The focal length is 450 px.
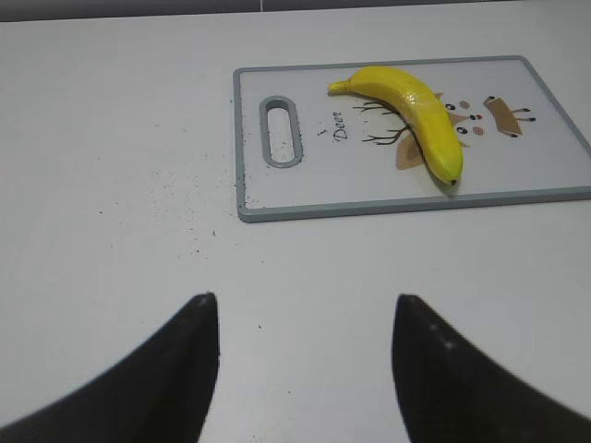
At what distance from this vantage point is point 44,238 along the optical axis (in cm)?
40.6

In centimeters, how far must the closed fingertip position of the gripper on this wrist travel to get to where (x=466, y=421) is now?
5.3

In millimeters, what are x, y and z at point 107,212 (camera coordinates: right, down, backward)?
(-177, 4, -423)

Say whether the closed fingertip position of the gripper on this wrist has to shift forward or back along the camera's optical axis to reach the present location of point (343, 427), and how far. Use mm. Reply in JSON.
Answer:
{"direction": "forward", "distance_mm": 184}

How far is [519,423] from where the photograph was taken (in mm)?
66

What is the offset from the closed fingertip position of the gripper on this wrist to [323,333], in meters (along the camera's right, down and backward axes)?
(0.017, 0.063, -0.225)

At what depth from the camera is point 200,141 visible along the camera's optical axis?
0.48 m

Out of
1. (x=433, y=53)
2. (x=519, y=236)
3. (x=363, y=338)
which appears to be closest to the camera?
(x=363, y=338)

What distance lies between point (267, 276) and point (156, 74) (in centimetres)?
32.2

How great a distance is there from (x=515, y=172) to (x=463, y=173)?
0.165 ft

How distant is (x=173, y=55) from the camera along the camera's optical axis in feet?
1.91

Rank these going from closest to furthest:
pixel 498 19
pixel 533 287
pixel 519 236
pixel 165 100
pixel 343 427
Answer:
pixel 343 427, pixel 533 287, pixel 519 236, pixel 165 100, pixel 498 19

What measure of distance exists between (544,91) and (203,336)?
1.760 feet

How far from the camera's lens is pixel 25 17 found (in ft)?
2.19

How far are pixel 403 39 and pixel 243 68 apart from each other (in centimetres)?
21.4

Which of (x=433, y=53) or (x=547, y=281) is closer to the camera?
(x=547, y=281)

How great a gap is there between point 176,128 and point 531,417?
475 mm

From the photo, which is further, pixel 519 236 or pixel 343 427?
pixel 519 236

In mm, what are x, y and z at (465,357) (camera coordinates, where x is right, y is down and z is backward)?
(32, 28, -86)

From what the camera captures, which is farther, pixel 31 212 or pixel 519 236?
pixel 31 212

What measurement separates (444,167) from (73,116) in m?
0.40

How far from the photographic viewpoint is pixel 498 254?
15.26 inches

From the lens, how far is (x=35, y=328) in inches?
13.88

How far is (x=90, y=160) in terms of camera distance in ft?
1.53

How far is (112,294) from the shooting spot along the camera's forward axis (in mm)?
370

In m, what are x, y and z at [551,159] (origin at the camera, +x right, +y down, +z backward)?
(0.251, -0.048, -0.452)

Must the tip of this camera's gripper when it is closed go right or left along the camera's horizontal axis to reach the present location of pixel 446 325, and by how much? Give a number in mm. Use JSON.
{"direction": "right", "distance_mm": 31}
